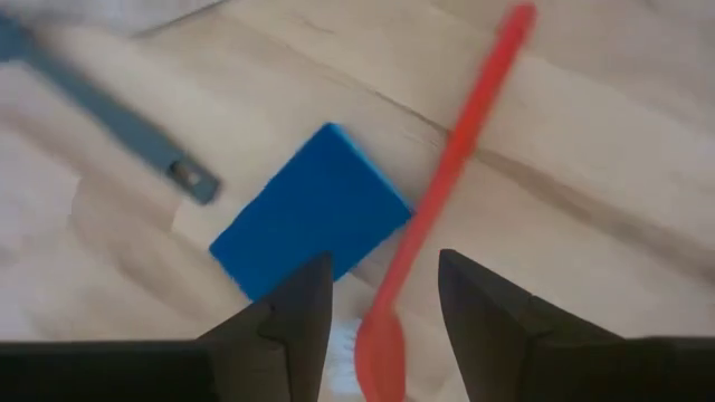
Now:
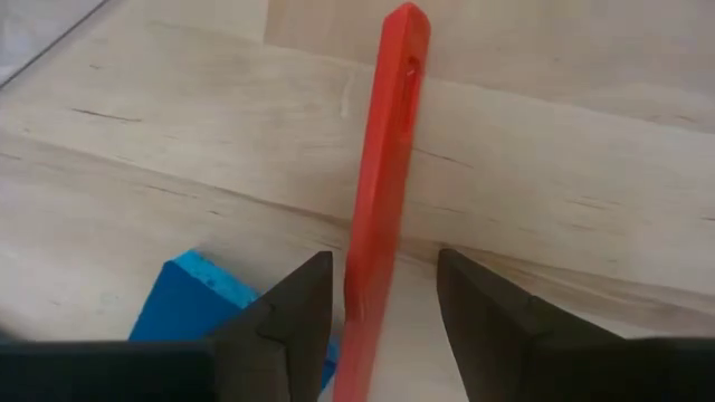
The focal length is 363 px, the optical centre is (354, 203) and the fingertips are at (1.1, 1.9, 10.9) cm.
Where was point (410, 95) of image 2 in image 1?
[511, 56]
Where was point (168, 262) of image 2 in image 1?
[325, 127]
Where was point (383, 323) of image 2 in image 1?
[449, 198]
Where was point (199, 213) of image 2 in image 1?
[347, 99]
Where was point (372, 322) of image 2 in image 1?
[442, 196]
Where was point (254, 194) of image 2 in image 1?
[387, 95]
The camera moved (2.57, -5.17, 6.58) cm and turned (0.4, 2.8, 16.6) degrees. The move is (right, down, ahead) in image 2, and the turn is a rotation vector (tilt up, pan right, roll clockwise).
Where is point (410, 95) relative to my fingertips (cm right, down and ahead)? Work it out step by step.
Match in image 1: (511, 56)
Lens distortion: small
Corrected for the turn = (511, 56) rotated by (-0.4, -2.8, -16.6) degrees = (443, 26)
Shift in y = 26 - 95 = -69 px
Pixels from centre = 26 - 203 = -177 px
Depth = (focal length * move down - pixels from centre * move ahead) / shift = (363 * (-5.17) - (-177) * 6.58) / (-69) = (-1876.71 - (-1164.66)) / (-69) = -712.05 / (-69) = 10.3 cm
Right of the camera = (x - centre x) * depth / focal length = (410 - 354) * 10.3 / 363 = 1.6 cm
Down from the camera = (y - centre y) * depth / focal length = (95 - 203) * 10.3 / 363 = -3.1 cm
Offset = (right, down, depth) - fingertips = (1.6, -3.1, 10.3) - (1.1, 1.9, 10.9) = (0.5, -5.0, -0.6) cm
Between the fingers? no
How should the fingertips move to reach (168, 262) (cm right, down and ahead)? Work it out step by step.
Match in image 1: (325, 127)
Lens distortion: small
Corrected for the turn = (325, 127) rotated by (-0.4, -2.8, -16.6) degrees = (287, 143)
Shift in x = 287 - 168 = 119 px
Pixels from centre = 287 - 354 = -67 px
Depth = (focal length * move right - pixels from centre * move ahead) / shift = (363 * 2.57 - (-67) * 6.58) / 119 = (932.91 - (-440.86)) / 119 = 1373.77 / 119 = 11.5 cm
Right of the camera = (x - centre x) * depth / focal length = (168 - 354) * 11.5 / 363 = -5.9 cm
Down from the camera = (y - centre y) * depth / focal length = (262 - 203) * 11.5 / 363 = 1.9 cm
Offset = (right, down, depth) - fingertips = (-5.9, 1.9, 11.5) - (1.1, 1.9, 10.9) = (-7.0, 0.0, 0.6) cm
Between the fingers? no
